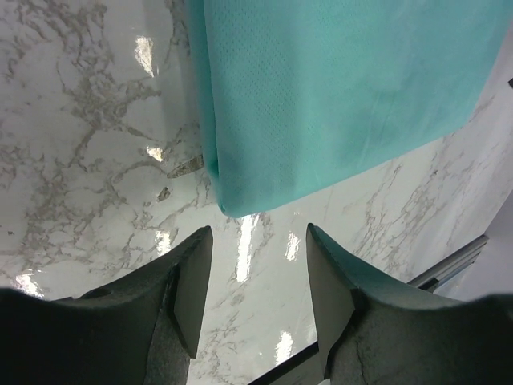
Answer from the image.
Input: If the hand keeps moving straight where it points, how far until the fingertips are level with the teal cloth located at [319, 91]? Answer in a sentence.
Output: The approach depth from the fingertips to the teal cloth located at [319, 91] is about 6 centimeters.
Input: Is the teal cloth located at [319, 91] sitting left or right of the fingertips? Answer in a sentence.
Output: With the gripper as reference, the teal cloth located at [319, 91] sits to the right.
